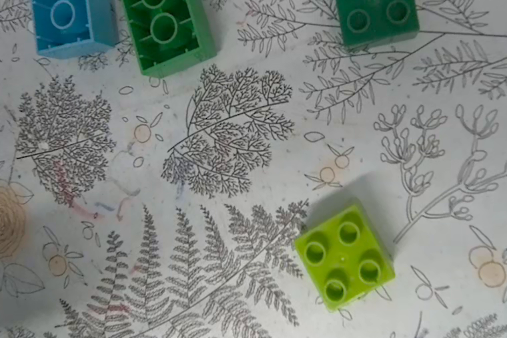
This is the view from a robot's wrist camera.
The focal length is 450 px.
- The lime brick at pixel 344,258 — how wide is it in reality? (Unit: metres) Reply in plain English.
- Around 0.032 m, I'd say.
